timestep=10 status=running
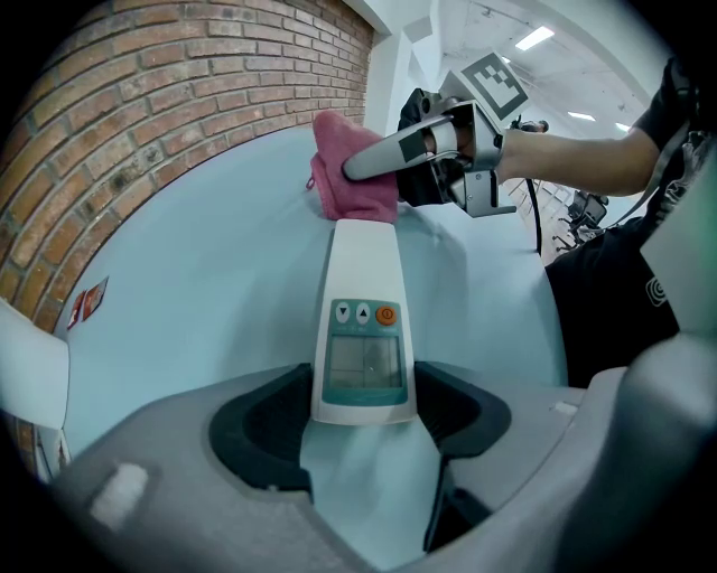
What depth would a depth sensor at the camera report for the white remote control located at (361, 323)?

Somewhere near 0.101 meters.

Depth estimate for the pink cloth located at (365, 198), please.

About 0.157 meters from the camera.

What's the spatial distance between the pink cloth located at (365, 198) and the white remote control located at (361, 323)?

Just about 0.121 meters.

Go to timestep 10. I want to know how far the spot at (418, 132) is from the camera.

It's about 0.106 meters away.

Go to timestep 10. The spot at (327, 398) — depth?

About 0.082 meters from the camera.

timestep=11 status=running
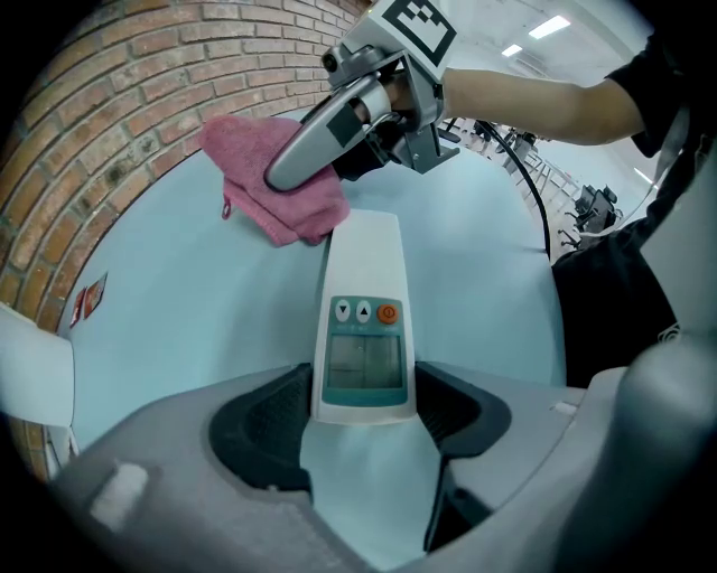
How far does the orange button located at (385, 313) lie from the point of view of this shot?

Around 0.098 meters.

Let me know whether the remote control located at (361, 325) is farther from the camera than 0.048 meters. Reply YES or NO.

YES

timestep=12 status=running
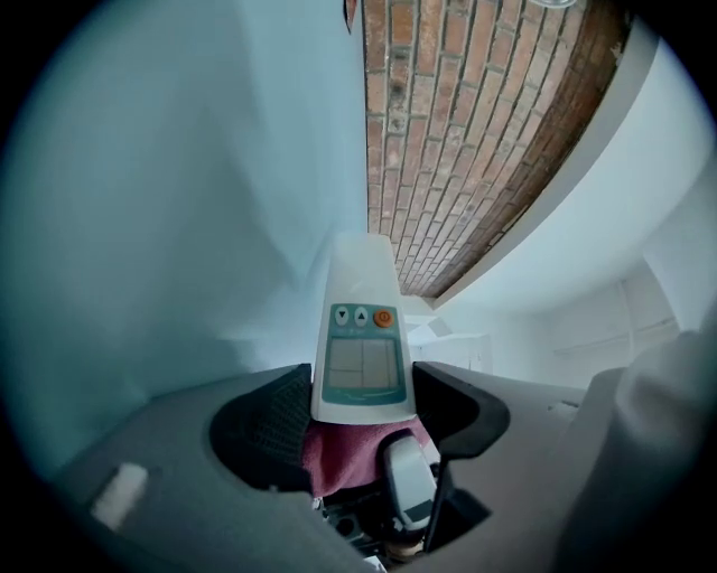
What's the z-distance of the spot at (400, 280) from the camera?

Around 1.285 meters.

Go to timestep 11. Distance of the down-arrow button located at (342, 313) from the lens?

0.098 meters or so.

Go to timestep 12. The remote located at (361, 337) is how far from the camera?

I'd say 0.094 meters.

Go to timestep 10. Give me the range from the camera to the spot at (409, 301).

0.133 meters or so.

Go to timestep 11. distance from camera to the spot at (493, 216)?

The depth is 0.212 meters.

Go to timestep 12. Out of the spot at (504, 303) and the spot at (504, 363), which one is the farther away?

The spot at (504, 363), by depth.

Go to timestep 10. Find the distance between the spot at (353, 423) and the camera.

Estimated at 0.071 meters.

